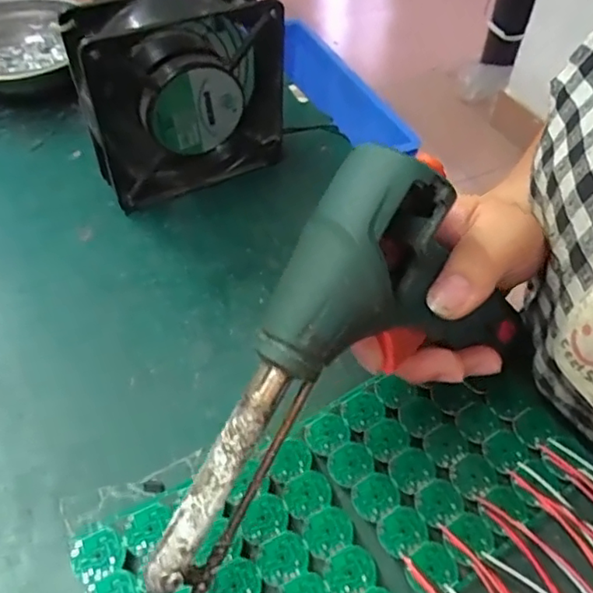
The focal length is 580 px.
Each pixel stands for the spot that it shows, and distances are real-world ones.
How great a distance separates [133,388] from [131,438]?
0.03m

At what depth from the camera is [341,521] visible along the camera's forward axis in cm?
25.5

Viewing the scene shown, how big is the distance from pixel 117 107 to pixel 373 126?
938 mm

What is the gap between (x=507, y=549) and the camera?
253 mm

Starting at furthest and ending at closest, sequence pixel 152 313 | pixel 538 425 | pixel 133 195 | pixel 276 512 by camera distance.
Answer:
pixel 133 195, pixel 152 313, pixel 538 425, pixel 276 512

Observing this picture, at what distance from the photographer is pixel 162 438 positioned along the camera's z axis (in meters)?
0.29

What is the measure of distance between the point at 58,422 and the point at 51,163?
0.21 metres

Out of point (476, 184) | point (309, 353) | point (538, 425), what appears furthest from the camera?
point (476, 184)

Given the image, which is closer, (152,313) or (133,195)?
(152,313)

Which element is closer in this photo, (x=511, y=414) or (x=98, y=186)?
(x=511, y=414)

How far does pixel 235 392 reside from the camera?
302mm

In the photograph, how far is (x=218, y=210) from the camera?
1.271 feet

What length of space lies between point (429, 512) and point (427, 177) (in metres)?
0.15

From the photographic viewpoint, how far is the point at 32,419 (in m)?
0.29

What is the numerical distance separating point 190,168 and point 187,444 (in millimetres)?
201

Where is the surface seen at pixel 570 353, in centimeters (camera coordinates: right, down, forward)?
(11.0, 2.3, 23.3)

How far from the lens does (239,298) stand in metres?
0.34

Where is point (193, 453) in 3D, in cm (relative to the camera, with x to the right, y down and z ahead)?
(-4.9, 7.4, 28.3)

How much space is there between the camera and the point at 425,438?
0.922 feet

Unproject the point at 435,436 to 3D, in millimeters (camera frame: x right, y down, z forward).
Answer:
(67, 67, 282)

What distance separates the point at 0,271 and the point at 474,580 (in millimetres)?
297

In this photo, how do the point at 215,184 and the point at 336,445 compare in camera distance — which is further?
the point at 215,184

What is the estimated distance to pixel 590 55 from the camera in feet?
0.80
